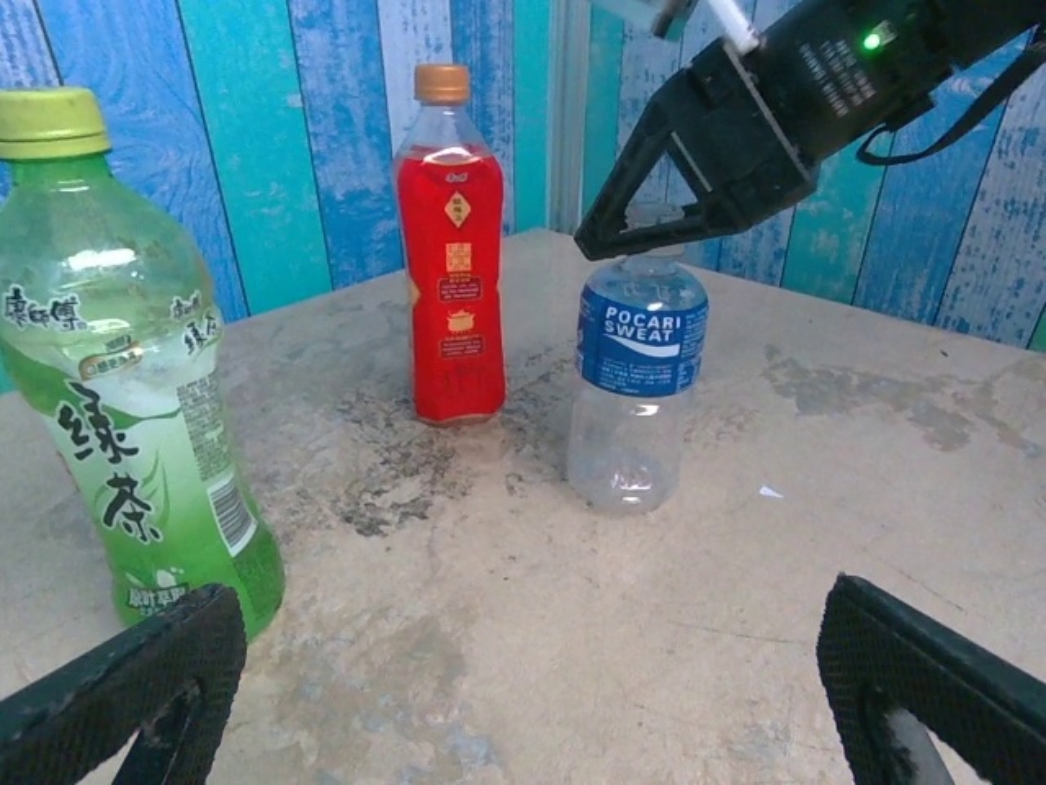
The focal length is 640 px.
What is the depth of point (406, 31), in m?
0.646
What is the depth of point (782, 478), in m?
0.388
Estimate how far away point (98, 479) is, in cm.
22.1
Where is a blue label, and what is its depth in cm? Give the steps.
Pixel: (638, 383)
Endpoints: (579, 338), (700, 353)
Span in the image = sqrt((700 - 579)^2 + (353 - 338)^2) = 122 px
Real span ≈ 6.0 cm
Depth = focal length * real span / span in the image = 640 * 6.0 / 122 = 31.5 cm
